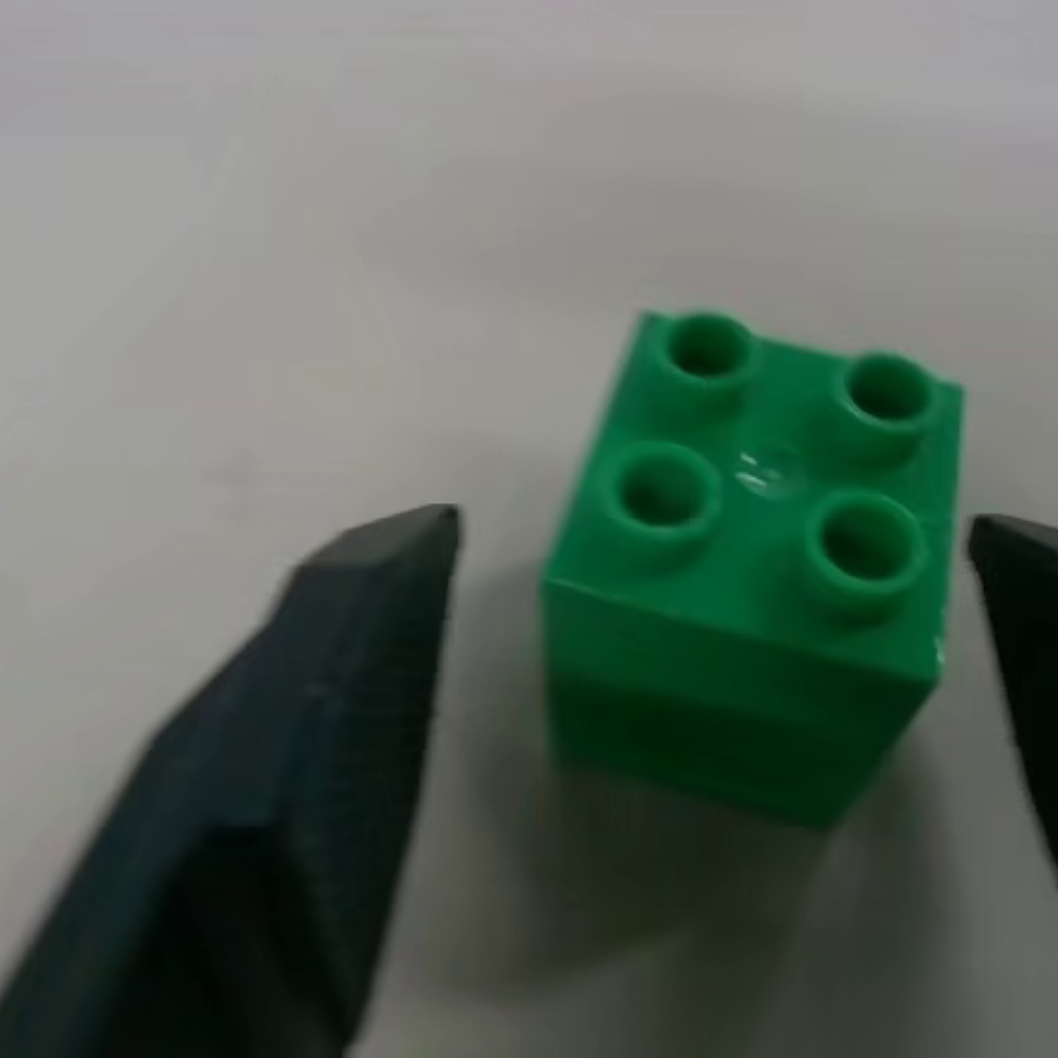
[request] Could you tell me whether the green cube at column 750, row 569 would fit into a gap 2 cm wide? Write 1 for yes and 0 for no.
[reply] 0
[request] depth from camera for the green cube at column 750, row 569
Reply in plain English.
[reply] Looking through the camera, the green cube at column 750, row 569 is about 0.081 m away.
